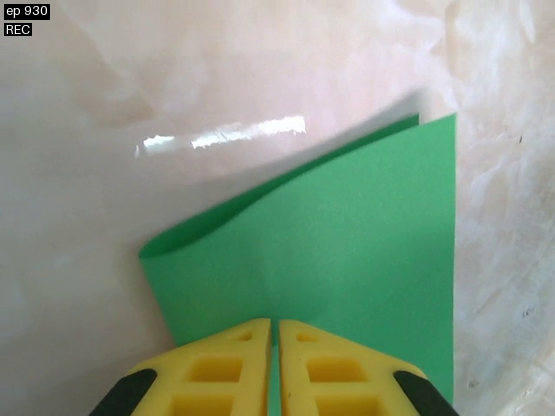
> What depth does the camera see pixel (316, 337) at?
Relative to the camera, pixel (316, 337) sits at a depth of 3.1 inches.
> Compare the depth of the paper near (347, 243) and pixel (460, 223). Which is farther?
Of the paper near (347, 243) and pixel (460, 223), the one with the larger depth is pixel (460, 223).
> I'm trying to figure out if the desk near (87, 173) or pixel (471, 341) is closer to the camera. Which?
Between the desk near (87, 173) and pixel (471, 341), the one closer to the camera is the desk near (87, 173).
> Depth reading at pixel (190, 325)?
The camera sees pixel (190, 325) at a depth of 3.2 inches.
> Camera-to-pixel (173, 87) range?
The camera sees pixel (173, 87) at a depth of 2.7 inches.
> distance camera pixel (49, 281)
From where the picture was taken, pixel (49, 281) is about 2.6 inches away.
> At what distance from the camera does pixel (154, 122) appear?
Pixel (154, 122) lies at roughly 2.7 inches from the camera.
